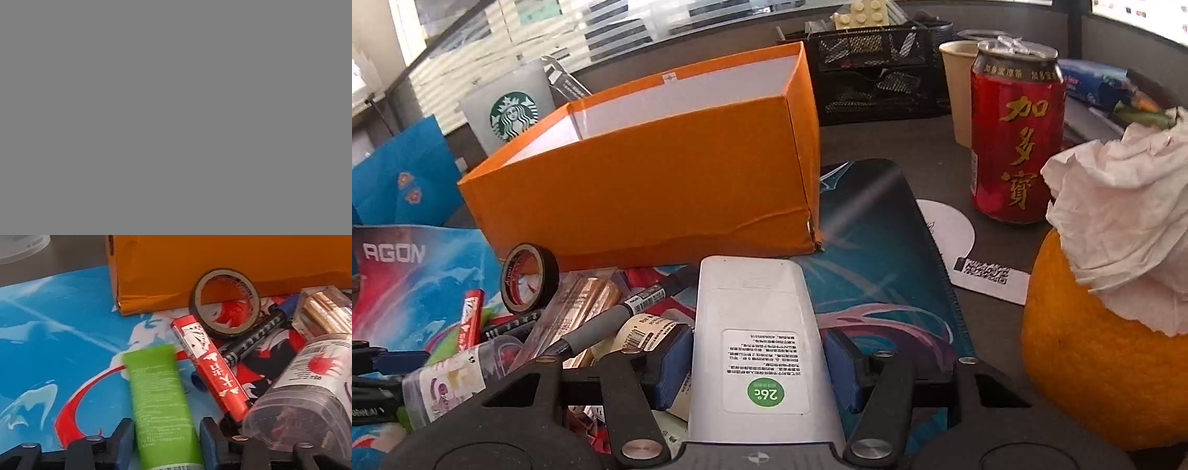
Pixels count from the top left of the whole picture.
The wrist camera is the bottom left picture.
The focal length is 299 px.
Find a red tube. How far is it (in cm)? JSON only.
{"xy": [211, 362], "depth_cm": 17.8}
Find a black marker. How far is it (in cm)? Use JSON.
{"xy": [252, 337], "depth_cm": 21.5}
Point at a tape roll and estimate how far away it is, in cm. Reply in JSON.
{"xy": [224, 301], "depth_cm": 26.8}
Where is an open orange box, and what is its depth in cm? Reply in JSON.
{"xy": [233, 237], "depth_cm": 22.2}
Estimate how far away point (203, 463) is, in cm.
13.6
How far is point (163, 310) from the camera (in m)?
0.26
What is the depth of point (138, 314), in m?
0.26
